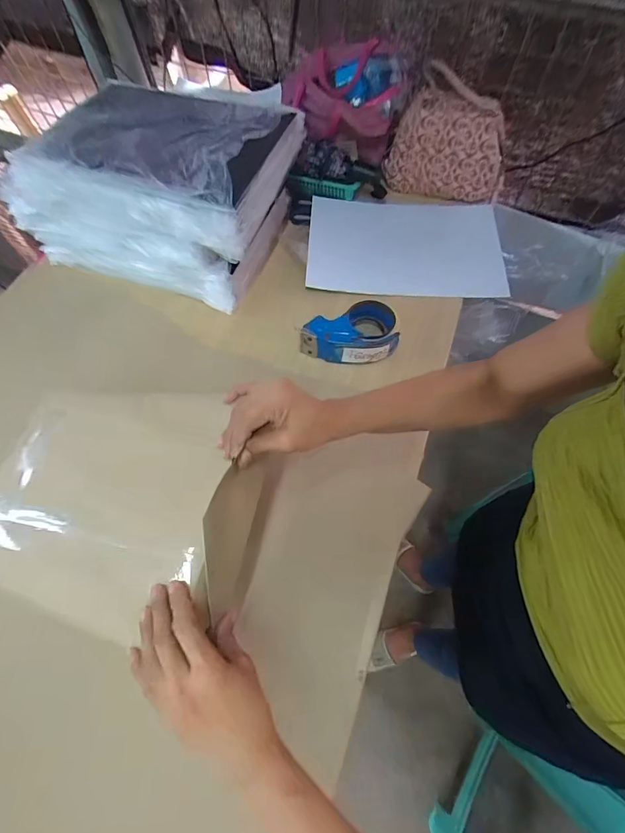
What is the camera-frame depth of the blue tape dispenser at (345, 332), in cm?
66.1
